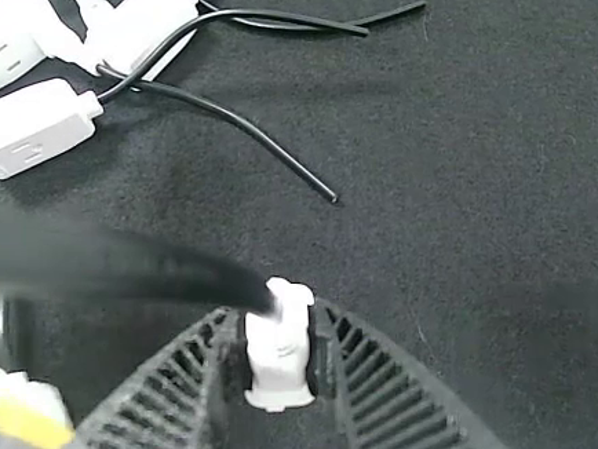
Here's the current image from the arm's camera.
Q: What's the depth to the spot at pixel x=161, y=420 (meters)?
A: Approximately 0.095m.
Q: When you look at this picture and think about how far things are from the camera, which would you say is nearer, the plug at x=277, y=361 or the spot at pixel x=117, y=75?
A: The plug at x=277, y=361.
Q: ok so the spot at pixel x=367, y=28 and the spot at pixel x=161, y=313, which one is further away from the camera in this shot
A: The spot at pixel x=367, y=28.
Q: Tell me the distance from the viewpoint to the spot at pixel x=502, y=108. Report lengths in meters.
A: Approximately 0.273m.
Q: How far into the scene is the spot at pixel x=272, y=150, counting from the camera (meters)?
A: Approximately 0.275m.
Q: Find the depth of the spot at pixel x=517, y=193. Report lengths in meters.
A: Approximately 0.255m.
